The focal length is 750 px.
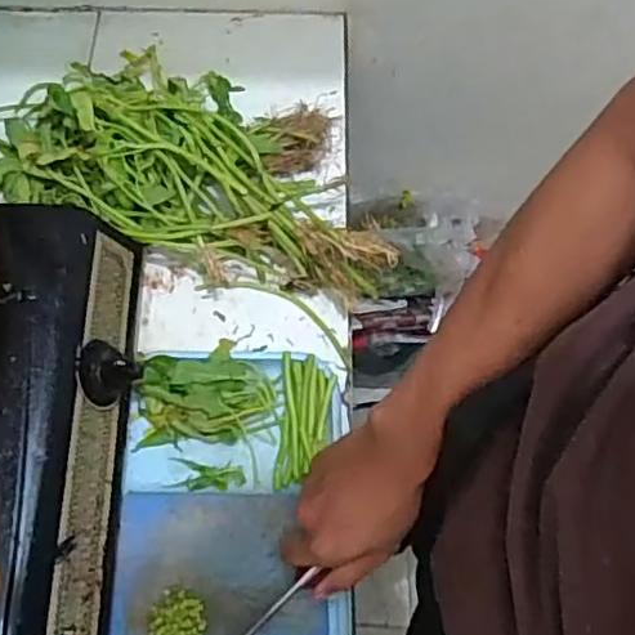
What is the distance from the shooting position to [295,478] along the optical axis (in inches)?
26.20

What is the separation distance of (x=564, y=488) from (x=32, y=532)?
36.7 centimetres

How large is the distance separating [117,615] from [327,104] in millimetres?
547

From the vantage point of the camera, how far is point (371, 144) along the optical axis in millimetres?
1116

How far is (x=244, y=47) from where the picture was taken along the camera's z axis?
89.0 centimetres

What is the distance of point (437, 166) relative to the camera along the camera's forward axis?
1164 millimetres

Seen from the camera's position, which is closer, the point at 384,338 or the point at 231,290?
the point at 231,290

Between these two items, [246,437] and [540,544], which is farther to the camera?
[246,437]

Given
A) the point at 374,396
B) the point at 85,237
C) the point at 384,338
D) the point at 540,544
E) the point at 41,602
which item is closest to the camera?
the point at 540,544

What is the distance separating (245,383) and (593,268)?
34.6cm

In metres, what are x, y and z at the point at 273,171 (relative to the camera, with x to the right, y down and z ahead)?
(-0.047, -0.154, 0.780)

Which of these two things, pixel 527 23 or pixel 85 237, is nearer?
pixel 85 237

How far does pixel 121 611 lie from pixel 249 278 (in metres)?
0.316

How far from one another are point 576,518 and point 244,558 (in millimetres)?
334

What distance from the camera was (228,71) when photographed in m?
0.881

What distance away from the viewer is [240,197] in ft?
2.408

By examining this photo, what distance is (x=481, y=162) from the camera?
3.808 ft

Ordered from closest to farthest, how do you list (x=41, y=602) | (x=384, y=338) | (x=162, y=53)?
(x=41, y=602) → (x=162, y=53) → (x=384, y=338)

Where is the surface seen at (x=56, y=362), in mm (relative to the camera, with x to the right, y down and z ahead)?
(-210, 36, 595)

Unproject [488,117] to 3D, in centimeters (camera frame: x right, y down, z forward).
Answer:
(24.3, -28.8, 108.1)

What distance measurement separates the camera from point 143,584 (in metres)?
0.610

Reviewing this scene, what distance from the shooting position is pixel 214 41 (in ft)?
2.901

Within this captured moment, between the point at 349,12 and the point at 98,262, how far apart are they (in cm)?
47.3
